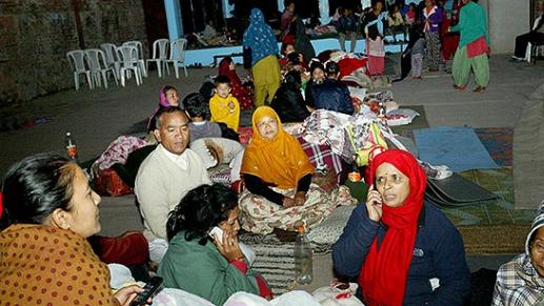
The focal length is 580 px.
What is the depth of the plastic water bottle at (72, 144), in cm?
663.7
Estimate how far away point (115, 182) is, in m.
6.09
